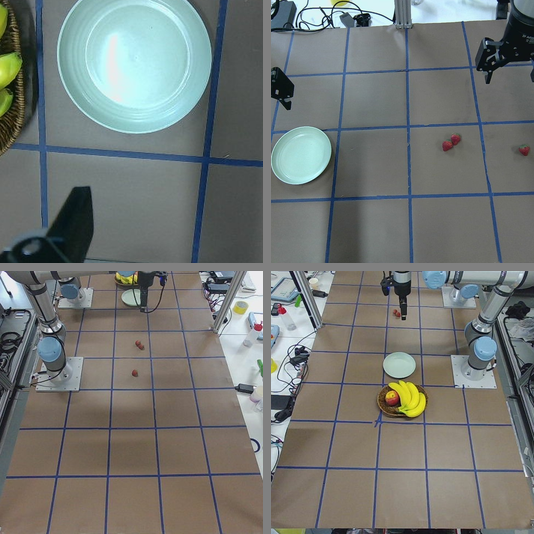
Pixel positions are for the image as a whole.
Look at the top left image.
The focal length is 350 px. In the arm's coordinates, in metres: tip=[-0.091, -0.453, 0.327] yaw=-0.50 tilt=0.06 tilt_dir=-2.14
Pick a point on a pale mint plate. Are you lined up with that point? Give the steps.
Pale mint plate: pixel (133, 55)
Where the gripper would land: (186, 74)
Offset right in the picture ≈ -0.069 m
Offset up in the picture ≈ 0.026 m
Picture right, in the arm's axes = (cos(yaw), sin(yaw)) = (cos(-0.50), sin(-0.50)) = (0.878, -0.479)
Picture up, in the arm's axes = (-sin(yaw), cos(yaw)) = (0.479, 0.878)
Move = offset right × picture right + offset up × picture up = -0.069 × (0.878, -0.479) + 0.026 × (0.479, 0.878) = (-0.048, 0.056) m
New position = tip + move = (-0.091, -0.453) + (-0.048, 0.056) = (-0.139, -0.397) m
Distance to move = √((-0.048)² + 0.056²) = 0.074 m
Lined up (within 0.02 m)? 0.074 ≥ 0.02, so no
